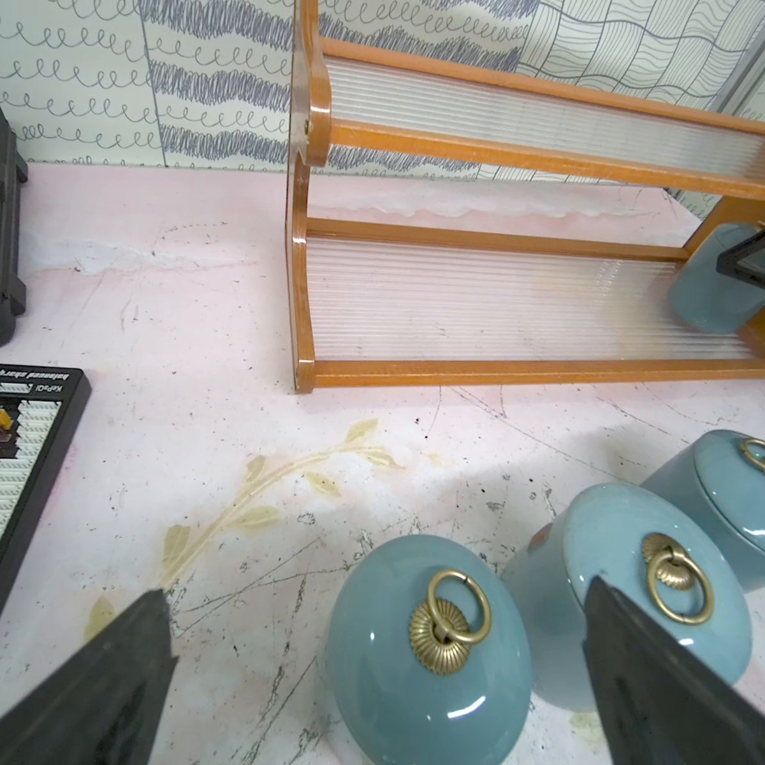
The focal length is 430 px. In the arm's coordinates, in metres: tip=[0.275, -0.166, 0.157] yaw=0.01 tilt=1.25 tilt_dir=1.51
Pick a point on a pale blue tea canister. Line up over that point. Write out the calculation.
Pale blue tea canister: pixel (424, 655)
Where the gripper would land: (343, 683)
Offset right in the image ≈ 0.025 m
Offset up in the image ≈ 0.006 m
Image right, in the arm's axes = (cos(yaw), sin(yaw)) = (cos(0.01), sin(0.01)) = (1.000, 0.010)
Image up, in the arm's axes = (-sin(yaw), cos(yaw)) = (-0.010, 1.000)
Move = offset right · image right + offset up · image up = 0.025 · (1.000, 0.010) + 0.006 · (-0.010, 1.000) = (0.025, 0.006) m
New position = tip + move = (0.275, -0.166) + (0.025, 0.006) = (0.300, -0.160) m
Distance to move = √(0.025² + 0.006²) = 0.026 m
Lined up before moving (within 0.02 m)? 0.026 ≥ 0.02, so no
